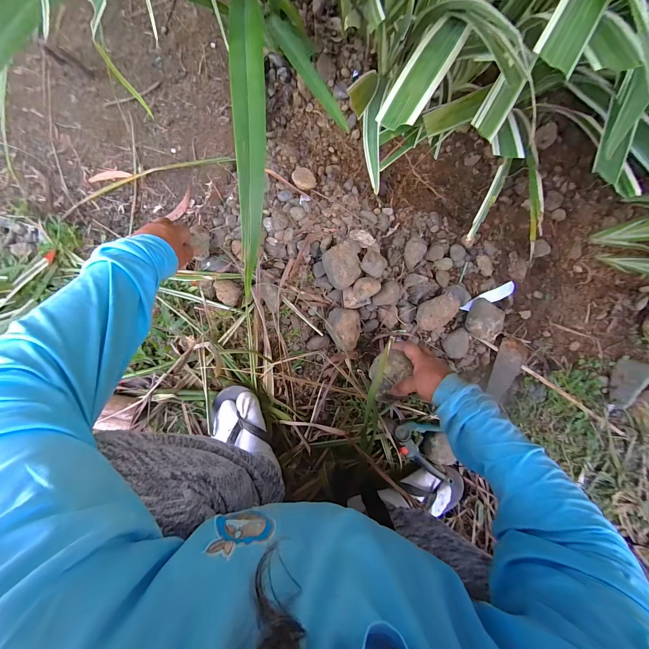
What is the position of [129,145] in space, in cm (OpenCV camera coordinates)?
(-33.9, -31.0, 50.8)

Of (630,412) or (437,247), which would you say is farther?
(630,412)

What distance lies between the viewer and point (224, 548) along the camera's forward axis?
20.8 cm

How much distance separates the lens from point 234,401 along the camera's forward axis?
535 millimetres

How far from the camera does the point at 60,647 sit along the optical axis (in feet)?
0.37

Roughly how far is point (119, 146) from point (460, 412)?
2.311 feet

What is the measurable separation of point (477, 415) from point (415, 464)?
24.1cm

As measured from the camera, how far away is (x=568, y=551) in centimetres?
28.4

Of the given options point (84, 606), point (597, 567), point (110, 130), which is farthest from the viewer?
point (110, 130)

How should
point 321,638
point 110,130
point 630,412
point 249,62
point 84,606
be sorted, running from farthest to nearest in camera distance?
point 630,412 > point 110,130 > point 249,62 > point 321,638 > point 84,606

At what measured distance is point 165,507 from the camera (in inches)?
9.09

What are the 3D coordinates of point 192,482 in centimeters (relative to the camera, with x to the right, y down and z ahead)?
(-11.9, 14.2, 26.4)

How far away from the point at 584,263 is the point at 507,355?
0.822 feet

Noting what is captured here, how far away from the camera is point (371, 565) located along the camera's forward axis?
24.1 centimetres

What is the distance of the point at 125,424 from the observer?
1.663 ft

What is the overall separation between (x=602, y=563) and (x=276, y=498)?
1.275ft

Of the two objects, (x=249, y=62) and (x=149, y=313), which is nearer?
(x=249, y=62)

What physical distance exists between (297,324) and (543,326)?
508 mm

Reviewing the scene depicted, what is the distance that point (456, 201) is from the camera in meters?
0.61

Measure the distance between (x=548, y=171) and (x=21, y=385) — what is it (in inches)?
32.24

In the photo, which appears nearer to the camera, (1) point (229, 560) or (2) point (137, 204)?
(1) point (229, 560)

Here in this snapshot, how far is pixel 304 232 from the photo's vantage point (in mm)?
544

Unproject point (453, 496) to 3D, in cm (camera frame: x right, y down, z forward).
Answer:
(25.4, 34.0, 57.7)
